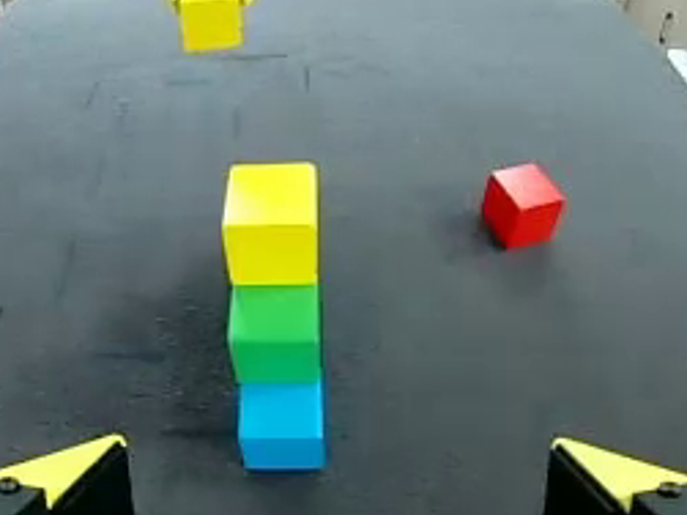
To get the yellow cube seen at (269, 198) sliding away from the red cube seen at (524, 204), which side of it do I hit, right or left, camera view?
right
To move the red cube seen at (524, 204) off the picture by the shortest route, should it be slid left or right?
right
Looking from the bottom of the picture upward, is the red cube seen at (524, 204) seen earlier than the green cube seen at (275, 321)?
no
